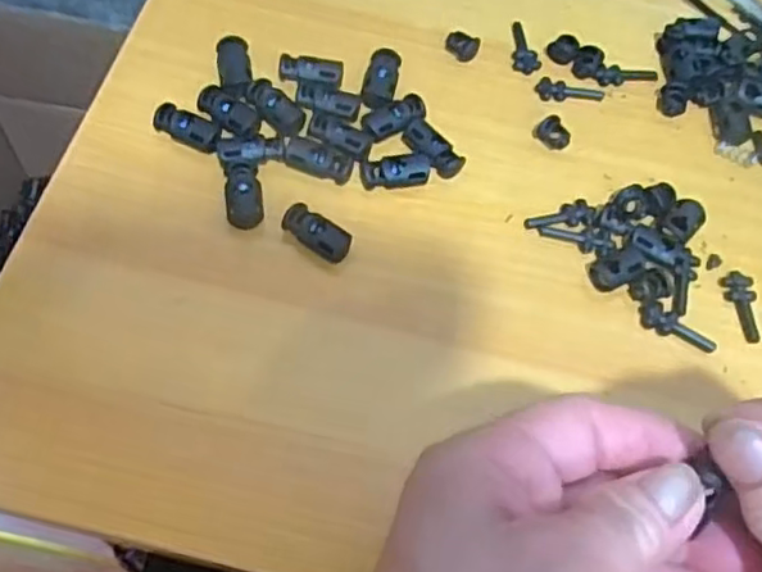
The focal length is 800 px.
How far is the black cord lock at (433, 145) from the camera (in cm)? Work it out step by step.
Edges: (407, 125), (459, 172)
Real size ≈ 2.9 cm
Size in the image = √((459 − 407)² + (172 − 125)²) = 70 px
Distance from the camera = focal length × real size / size in the image = 800 × 2.9 / 70 = 33.1 cm
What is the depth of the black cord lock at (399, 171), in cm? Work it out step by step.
Edges: (360, 176), (431, 167)
Real size ≈ 2.9 cm
Size in the image = √((431 − 360)² + (176 − 167)²) = 72 px
Distance from the camera = focal length × real size / size in the image = 800 × 2.9 / 72 = 32.2 cm
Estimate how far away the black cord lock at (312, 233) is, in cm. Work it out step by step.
Edges: (285, 212), (348, 253)
Real size ≈ 2.9 cm
Size in the image = √((348 − 285)² + (253 − 212)²) = 75 px
Distance from the camera = focal length × real size / size in the image = 800 × 2.9 / 75 = 30.9 cm
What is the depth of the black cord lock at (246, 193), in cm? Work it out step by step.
Edges: (239, 164), (245, 230)
Real size ≈ 2.6 cm
Size in the image = √((245 − 239)² + (230 − 164)²) = 66 px
Distance from the camera = focal length × real size / size in the image = 800 × 2.6 / 66 = 31.5 cm
